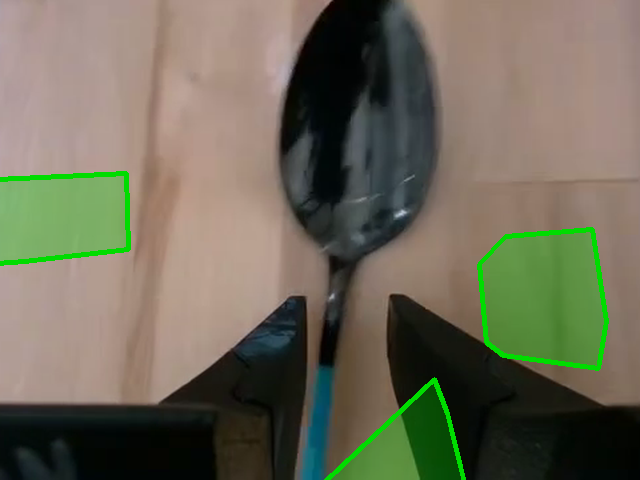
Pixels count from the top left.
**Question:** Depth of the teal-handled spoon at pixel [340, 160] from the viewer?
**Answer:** 11.3 centimetres

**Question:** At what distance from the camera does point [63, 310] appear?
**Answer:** 12.5 centimetres

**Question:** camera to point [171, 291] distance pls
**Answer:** 12.4 centimetres

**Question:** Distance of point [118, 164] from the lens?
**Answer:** 13.4 centimetres

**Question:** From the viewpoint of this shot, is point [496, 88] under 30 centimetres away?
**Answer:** yes

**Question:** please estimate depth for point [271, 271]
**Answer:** 12.0 centimetres

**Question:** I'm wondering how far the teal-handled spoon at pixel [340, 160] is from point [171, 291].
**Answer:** 6.1 centimetres

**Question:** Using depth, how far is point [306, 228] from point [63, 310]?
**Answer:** 7.8 centimetres

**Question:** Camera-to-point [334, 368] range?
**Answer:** 11.2 centimetres

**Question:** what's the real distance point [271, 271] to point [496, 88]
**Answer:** 7.9 centimetres

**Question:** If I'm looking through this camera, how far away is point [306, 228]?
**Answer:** 11.4 centimetres

